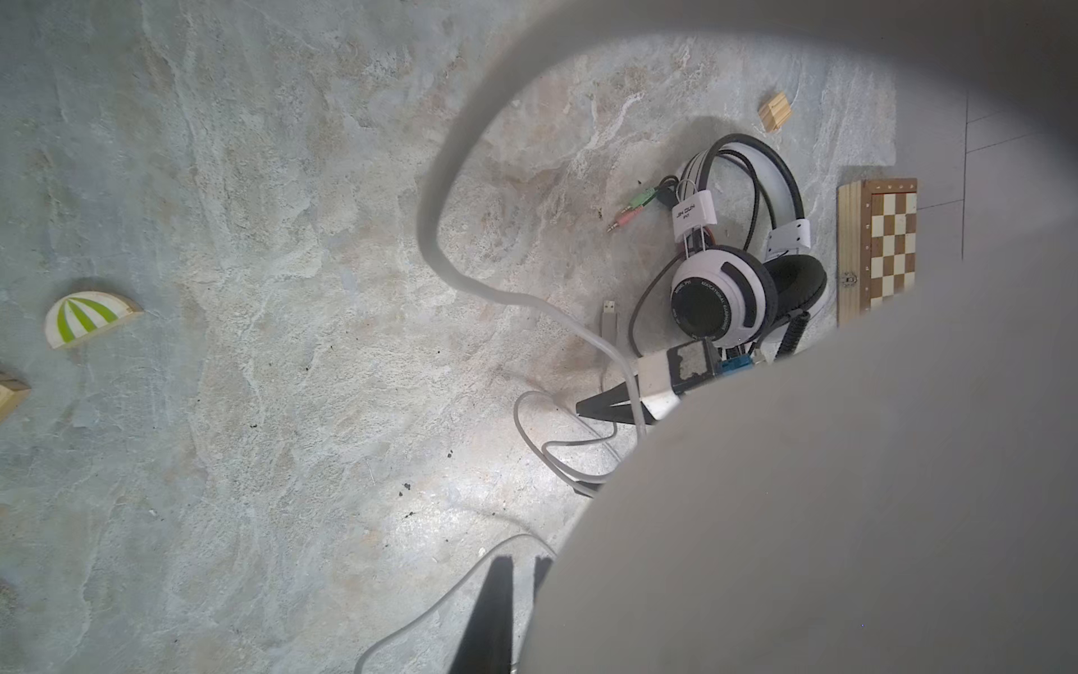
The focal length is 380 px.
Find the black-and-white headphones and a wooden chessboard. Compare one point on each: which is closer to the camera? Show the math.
Black-and-white headphones: pixel (735, 296), depth ≈ 35.6 cm
Wooden chessboard: pixel (877, 204), depth ≈ 50.5 cm
Depths: 35.6 < 50.5
Closer to the camera: black-and-white headphones
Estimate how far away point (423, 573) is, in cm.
36.6
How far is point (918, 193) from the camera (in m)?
0.593
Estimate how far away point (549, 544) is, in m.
0.412
